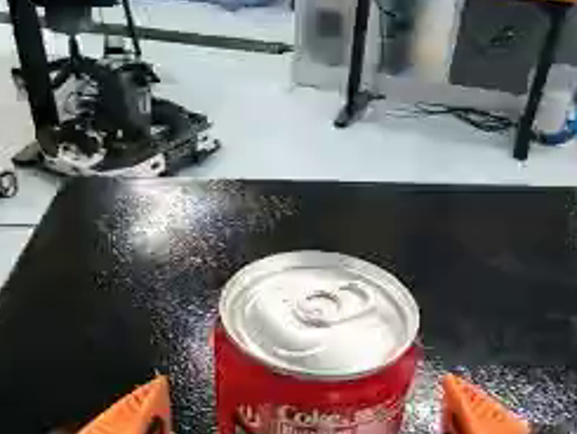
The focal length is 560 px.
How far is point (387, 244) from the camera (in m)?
0.385
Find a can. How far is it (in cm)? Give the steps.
Location: (316, 329)
Edges: (217, 421), (401, 421)
Size in pixels = 401 - 217 = 184 px
Real size: about 5.1 cm
Distance = focal length * real size / size in pixels = 560 * 5.1 / 184 = 15.5 cm
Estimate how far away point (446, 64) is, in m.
3.110
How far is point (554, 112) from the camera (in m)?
2.859
